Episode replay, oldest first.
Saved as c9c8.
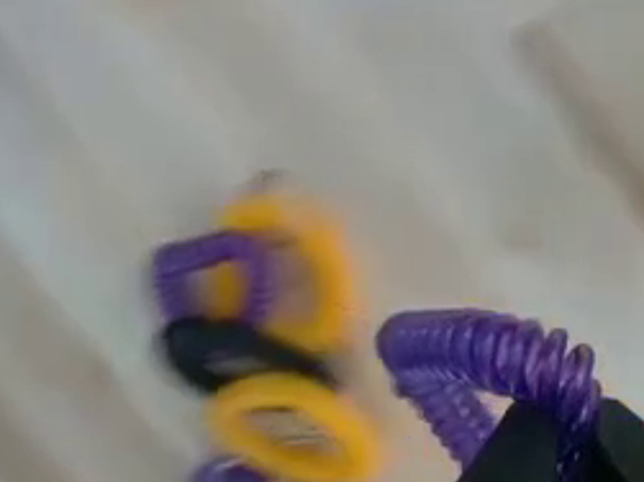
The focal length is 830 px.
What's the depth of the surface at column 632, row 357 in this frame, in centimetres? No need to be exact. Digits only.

24

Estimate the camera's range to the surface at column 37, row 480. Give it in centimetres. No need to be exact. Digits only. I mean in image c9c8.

33

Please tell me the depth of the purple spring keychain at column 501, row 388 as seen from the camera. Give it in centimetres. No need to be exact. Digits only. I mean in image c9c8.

11

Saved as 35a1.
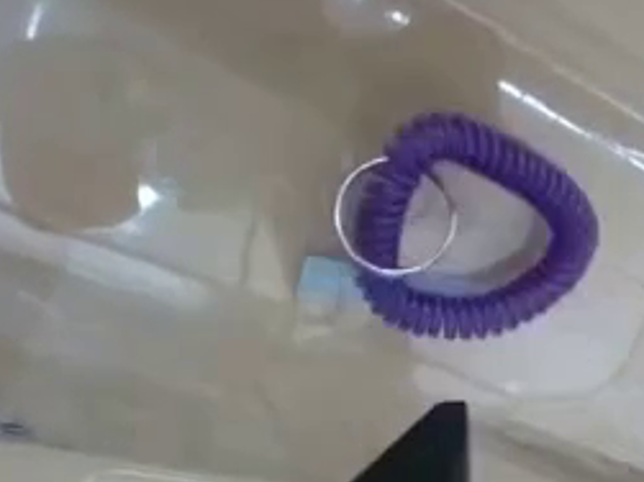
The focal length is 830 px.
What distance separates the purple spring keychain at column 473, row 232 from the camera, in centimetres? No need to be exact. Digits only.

19

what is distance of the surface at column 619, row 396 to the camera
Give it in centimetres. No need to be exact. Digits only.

20

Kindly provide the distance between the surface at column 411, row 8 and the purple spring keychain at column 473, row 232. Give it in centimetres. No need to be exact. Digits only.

5

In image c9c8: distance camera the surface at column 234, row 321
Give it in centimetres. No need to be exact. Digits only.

26

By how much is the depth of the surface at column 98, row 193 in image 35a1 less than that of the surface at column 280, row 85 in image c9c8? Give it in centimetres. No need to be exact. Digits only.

9

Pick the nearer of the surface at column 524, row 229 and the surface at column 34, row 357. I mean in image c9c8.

surface at column 524, row 229

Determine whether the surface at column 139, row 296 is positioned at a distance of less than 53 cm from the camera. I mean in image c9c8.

yes

